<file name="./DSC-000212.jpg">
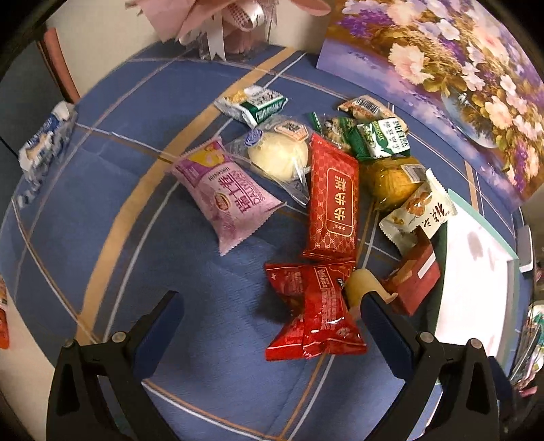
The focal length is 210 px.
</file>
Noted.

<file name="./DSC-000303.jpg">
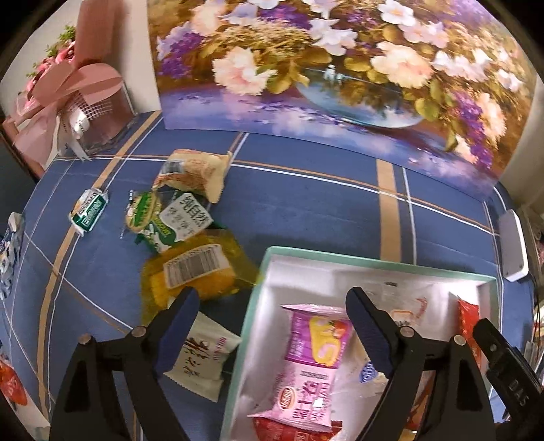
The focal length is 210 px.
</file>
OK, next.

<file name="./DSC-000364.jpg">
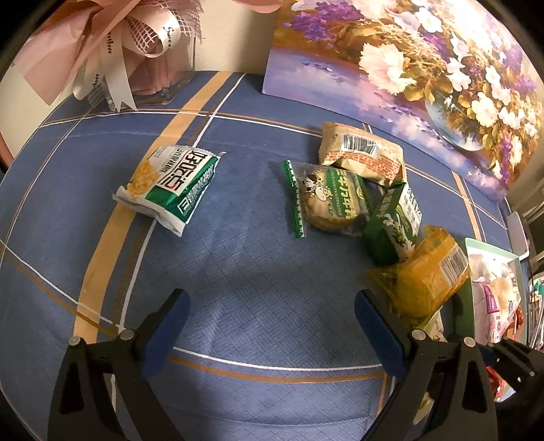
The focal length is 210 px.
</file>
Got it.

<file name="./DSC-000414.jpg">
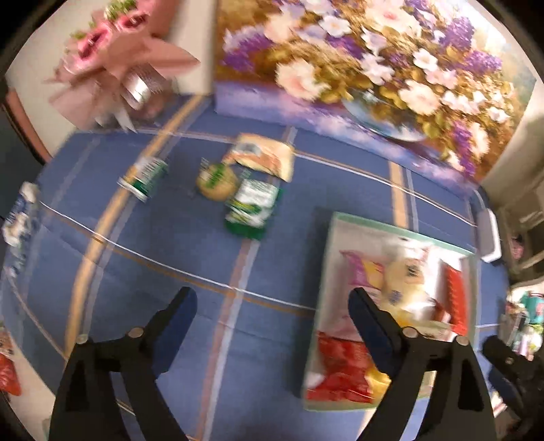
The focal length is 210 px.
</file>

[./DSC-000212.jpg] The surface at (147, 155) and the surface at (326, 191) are eight inches apart.
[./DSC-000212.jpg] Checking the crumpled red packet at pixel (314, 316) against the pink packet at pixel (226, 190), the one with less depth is the crumpled red packet.
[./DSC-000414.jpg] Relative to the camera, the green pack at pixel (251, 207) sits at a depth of ten inches.
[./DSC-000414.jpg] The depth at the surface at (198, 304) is nine inches.
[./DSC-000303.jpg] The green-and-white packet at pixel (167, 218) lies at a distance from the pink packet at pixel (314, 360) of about seven inches.
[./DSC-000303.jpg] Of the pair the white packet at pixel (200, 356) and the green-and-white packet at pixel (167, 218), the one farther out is the green-and-white packet.
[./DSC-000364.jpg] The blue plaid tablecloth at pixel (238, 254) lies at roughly five inches from the camera.
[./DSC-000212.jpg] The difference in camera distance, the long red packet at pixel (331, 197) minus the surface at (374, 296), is three inches.
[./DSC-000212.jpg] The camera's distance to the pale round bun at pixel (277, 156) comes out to six inches.
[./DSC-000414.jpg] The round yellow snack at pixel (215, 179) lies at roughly ten inches from the camera.
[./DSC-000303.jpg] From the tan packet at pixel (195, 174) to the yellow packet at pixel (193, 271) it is four inches.
